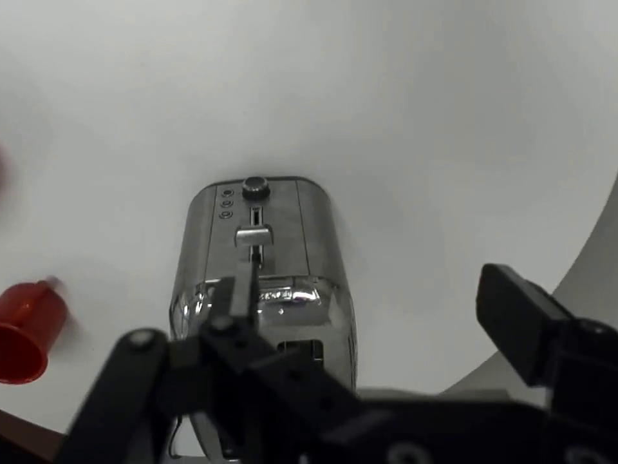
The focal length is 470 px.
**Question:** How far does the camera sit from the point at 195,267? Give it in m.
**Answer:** 0.361 m.

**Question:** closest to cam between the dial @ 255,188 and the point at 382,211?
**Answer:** The dial @ 255,188.

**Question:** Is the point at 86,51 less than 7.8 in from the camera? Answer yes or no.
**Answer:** No.

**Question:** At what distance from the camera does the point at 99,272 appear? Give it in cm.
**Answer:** 54.9 cm.

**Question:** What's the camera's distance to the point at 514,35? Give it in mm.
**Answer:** 443 mm.

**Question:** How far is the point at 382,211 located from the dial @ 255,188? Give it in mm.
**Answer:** 160 mm.

